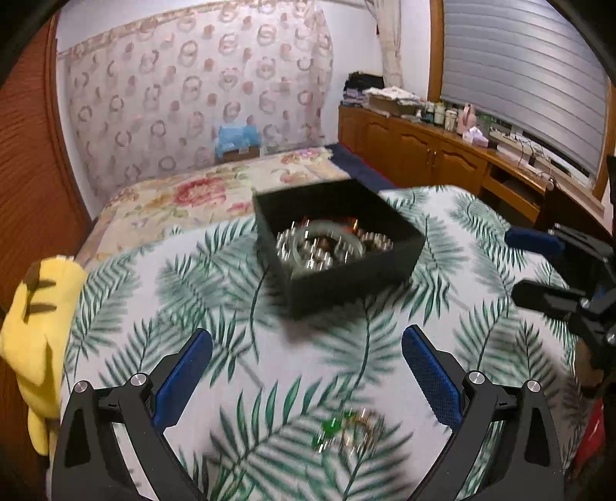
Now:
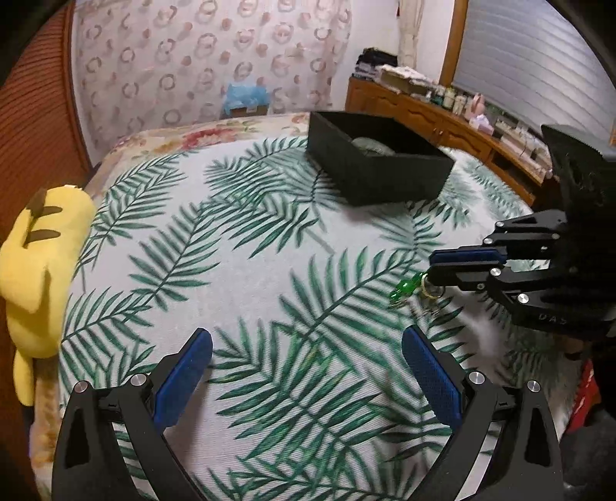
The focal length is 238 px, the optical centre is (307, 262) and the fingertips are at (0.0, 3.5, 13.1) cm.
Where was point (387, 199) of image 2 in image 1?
[339, 300]
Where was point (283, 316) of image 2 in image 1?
[212, 451]
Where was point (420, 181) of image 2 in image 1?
[376, 270]
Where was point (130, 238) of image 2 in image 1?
[98, 354]
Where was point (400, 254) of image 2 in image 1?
[340, 381]
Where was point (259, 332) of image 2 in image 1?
[194, 460]
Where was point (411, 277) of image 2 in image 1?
[349, 410]
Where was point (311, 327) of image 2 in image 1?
[235, 462]
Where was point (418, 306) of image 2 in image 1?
[350, 440]
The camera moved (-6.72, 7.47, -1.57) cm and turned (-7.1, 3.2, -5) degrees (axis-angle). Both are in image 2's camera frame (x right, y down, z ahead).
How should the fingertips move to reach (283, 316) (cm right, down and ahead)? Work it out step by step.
Same point in image 1: (212, 451)
Lens distortion: too large to triangulate
Depth ≈ 14.0 cm
Right of the camera ≈ -1.5 cm
Down from the camera ≈ 3.3 cm
From the fingertips = (right, down, depth) - fingertips = (-1.5, 3.3, 14.0) - (0.0, 3.5, 13.1) = (-1.5, -0.2, 0.9) cm
Is that point where the fingertips would close? maybe
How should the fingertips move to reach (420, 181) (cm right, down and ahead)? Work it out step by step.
Same point in image 1: (376, 270)
Lens distortion: too large to triangulate
Depth ≈ 21.4 cm
Right of the camera ≈ 11.5 cm
Down from the camera ≈ -8.3 cm
From the fingertips = (right, down, depth) - fingertips = (11.5, -8.3, 21.4) - (0.0, 3.5, 13.1) = (11.5, -11.8, 8.3) cm
Is that point where the fingertips would close? no
